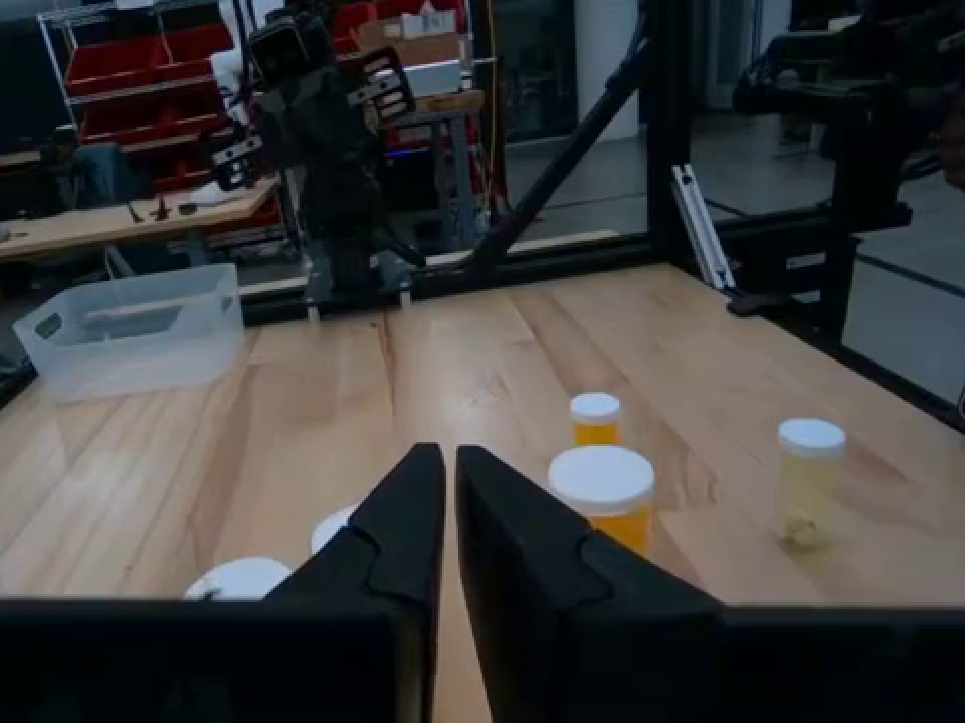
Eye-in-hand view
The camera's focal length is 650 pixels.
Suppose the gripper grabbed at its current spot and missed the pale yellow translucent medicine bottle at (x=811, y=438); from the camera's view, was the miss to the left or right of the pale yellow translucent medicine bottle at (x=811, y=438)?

Left

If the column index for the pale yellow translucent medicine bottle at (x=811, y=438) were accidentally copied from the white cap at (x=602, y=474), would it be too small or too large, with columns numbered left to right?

Too small

